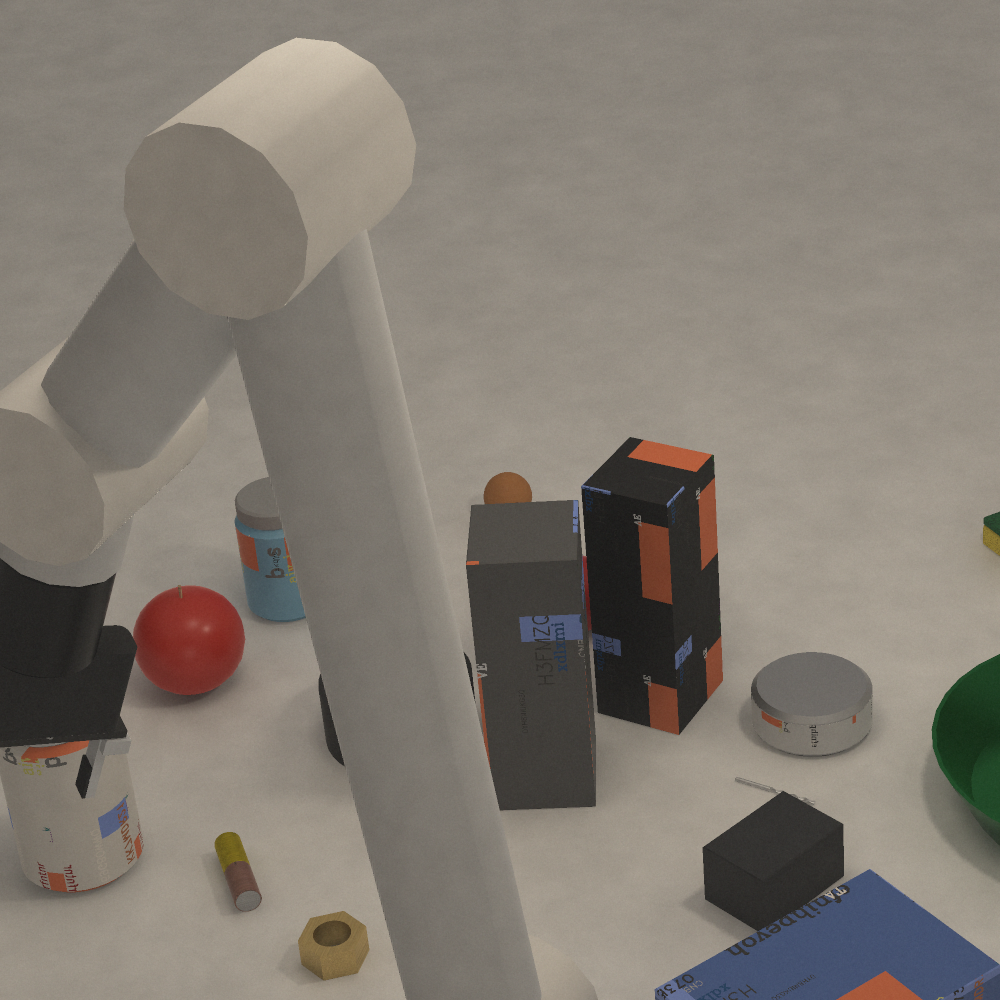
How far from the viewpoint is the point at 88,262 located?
8.200 feet

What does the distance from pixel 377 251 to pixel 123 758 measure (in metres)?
0.945

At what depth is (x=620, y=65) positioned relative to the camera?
2.841 metres

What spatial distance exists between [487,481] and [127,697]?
0.388m

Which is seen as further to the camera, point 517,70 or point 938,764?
point 517,70

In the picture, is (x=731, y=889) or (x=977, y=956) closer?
(x=977, y=956)

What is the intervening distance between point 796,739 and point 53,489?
25.48 inches

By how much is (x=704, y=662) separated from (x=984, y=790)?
0.221 m

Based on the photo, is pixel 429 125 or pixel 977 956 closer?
pixel 977 956

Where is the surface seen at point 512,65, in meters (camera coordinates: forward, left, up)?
(2.868, -0.015, 0.508)

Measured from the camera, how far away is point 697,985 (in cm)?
141.4

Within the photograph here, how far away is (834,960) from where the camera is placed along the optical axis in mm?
1423

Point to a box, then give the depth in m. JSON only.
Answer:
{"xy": [653, 583], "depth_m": 1.684}

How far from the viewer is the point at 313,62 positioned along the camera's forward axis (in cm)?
109.9

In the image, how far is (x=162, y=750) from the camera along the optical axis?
70.01 inches

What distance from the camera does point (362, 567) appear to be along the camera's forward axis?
1163 mm

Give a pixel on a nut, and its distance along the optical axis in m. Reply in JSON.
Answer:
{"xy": [330, 935], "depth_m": 1.579}

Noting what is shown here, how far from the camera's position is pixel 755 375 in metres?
2.185

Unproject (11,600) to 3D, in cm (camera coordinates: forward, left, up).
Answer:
(131.8, 26.2, -5.4)
